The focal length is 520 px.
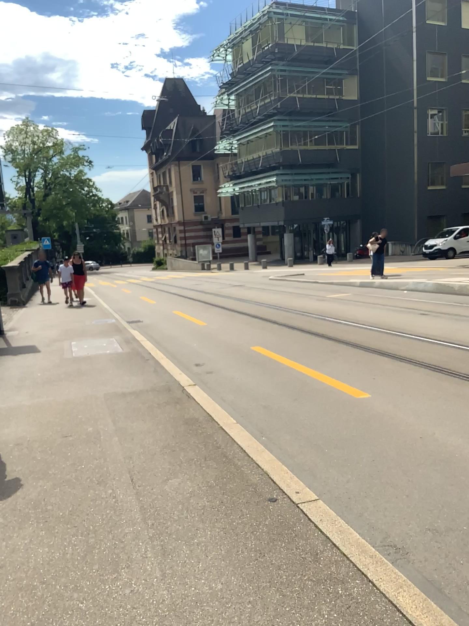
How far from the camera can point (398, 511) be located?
2914mm

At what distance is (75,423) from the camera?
14.7 feet

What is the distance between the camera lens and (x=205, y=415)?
176 inches

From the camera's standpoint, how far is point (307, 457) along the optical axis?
3660mm

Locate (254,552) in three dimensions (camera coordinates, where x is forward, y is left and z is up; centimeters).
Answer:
(247, -10, -117)

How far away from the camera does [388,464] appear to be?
137 inches

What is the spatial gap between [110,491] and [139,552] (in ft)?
2.39

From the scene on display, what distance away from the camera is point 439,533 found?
8.81ft

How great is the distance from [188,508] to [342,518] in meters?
0.85

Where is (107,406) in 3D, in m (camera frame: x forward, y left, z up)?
(4.91, 1.19, -0.94)

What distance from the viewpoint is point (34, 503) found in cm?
306

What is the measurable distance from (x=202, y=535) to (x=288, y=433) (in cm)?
161

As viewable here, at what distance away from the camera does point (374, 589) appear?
2.19 m

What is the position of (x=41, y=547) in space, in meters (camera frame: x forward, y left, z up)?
(2.61, 0.96, -1.21)

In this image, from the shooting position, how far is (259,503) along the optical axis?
9.67 feet
